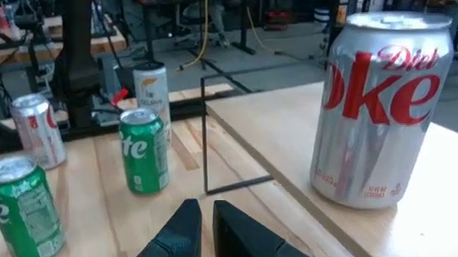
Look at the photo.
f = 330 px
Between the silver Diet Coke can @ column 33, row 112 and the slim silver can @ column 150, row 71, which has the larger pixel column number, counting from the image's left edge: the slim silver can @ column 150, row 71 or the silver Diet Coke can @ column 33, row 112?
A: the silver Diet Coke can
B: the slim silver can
B: the slim silver can
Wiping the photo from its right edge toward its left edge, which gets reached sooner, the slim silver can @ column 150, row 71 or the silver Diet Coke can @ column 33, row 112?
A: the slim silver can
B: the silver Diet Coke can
A: the slim silver can
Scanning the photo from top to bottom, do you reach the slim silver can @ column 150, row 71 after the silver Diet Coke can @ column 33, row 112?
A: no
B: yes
A: no
